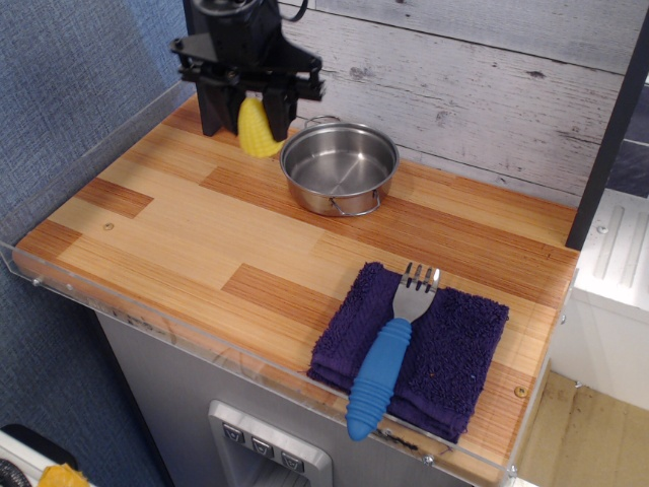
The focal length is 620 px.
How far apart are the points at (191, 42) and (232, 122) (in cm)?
6.2
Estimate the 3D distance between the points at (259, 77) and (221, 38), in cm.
4.1
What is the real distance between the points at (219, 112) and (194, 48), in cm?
4.6
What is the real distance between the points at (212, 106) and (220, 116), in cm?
1.0
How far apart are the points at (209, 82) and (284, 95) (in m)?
0.052
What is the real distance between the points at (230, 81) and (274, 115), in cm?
3.7
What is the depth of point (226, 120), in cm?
43.3
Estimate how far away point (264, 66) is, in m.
0.384
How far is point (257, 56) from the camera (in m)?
0.379
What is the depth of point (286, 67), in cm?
38.2
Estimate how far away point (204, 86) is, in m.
0.409
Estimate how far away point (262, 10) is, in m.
0.371
